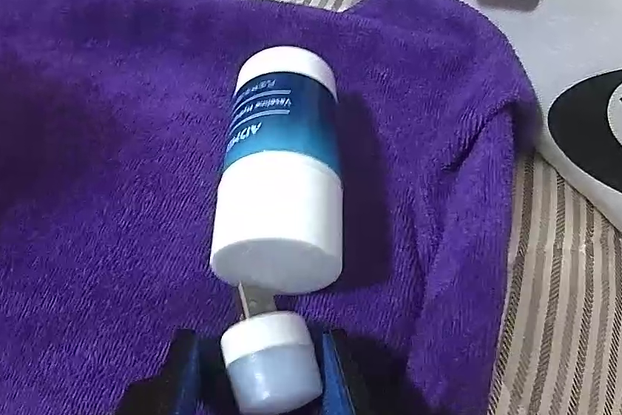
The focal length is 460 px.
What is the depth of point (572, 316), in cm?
13.3
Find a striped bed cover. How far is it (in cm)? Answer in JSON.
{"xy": [606, 373], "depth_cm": 12.1}
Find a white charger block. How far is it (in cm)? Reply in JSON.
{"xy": [270, 356], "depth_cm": 10.7}
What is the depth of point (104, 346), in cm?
13.0
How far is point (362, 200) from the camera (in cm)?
15.2
